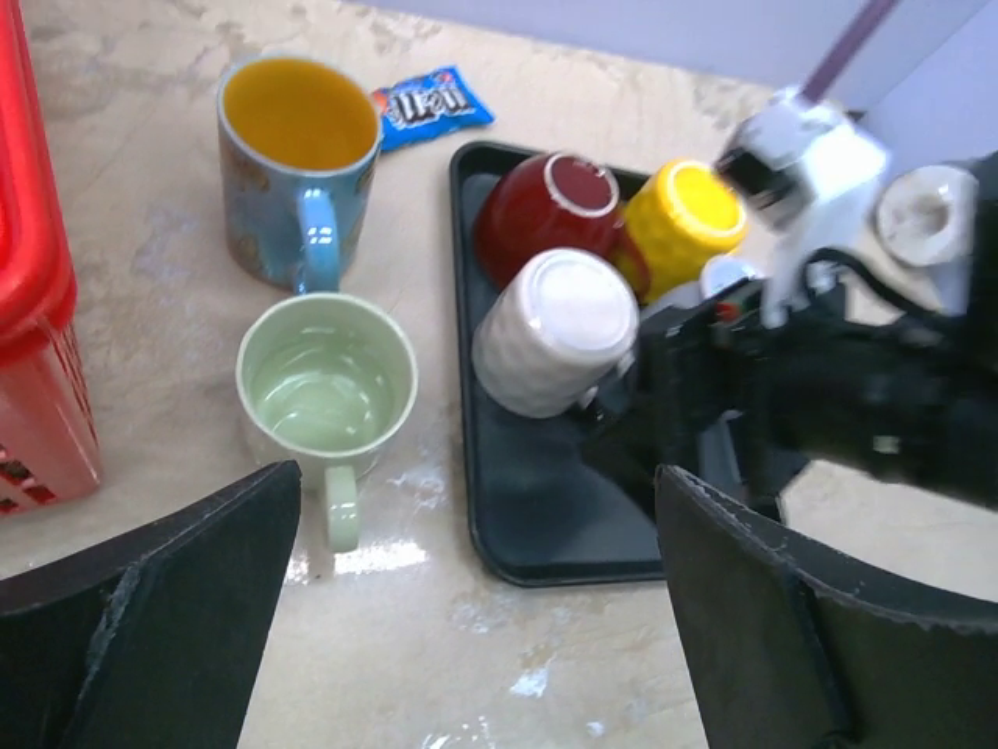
If the pale green ceramic mug at pixel 326,387 must end up exactly halfway across the photo, which way does it travel, left or right? Right.
From the camera's view, which side of the pale green ceramic mug at pixel 326,387 should you push, left or right, to slide it toward the red glazed mug at pixel 549,211? Left.
Using screen coordinates where y increases downward, is the dy needed to move a cursor from the pale green ceramic mug at pixel 326,387 to the red glazed mug at pixel 549,211 positive or negative? Negative.
